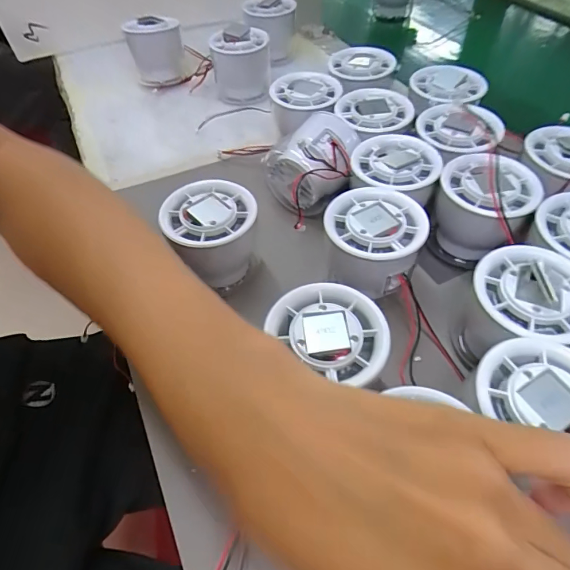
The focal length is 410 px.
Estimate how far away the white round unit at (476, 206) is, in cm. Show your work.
Edge pixels: (434, 198), (543, 198)
Real size ≈ 6.9 cm
Size in pixels = 543 − 434 = 109 px
Distance = focal length × real size / size in pixels = 410 × 6.9 / 109 = 26.0 cm
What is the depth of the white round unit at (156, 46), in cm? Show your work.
Edge pixels: (152, 15), (152, 85)
Real size ≈ 7.1 cm
Size in pixels = 85 − 15 = 70 px
Distance = focal length × real size / size in pixels = 410 × 7.1 / 70 = 41.6 cm
